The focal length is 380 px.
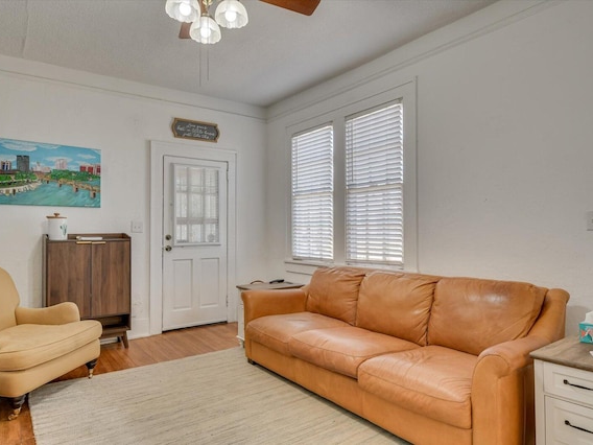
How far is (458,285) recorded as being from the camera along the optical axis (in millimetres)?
2643

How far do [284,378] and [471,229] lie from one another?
6.27 ft

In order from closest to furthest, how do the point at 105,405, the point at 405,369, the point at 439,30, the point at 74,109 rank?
the point at 405,369
the point at 105,405
the point at 439,30
the point at 74,109

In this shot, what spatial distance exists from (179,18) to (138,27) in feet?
4.48

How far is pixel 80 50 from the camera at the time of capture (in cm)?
350

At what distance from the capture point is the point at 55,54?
3.58m

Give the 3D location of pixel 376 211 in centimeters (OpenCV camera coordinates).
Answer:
(78, -11, 376)

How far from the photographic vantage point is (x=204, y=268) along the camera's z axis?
15.7ft

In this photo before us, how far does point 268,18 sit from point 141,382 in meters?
3.07

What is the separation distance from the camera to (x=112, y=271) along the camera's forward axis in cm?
379

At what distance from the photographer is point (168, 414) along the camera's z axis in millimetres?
2498

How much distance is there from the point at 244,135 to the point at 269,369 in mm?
3184

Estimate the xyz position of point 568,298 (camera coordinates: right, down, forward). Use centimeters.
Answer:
(165, 46, 235)

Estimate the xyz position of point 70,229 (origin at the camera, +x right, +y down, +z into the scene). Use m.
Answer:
(-2.35, 0.07, 3.88)

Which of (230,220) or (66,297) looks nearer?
(66,297)

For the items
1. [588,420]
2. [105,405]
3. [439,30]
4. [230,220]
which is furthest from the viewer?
[230,220]

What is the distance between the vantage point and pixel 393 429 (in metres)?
2.17

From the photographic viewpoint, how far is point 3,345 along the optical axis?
8.17 ft

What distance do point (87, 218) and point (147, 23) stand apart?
6.90ft

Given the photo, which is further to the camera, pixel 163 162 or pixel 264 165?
pixel 264 165

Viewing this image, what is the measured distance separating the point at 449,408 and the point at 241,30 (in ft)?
10.1

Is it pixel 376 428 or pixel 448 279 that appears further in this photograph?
pixel 448 279

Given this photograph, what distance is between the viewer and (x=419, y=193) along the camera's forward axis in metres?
3.36
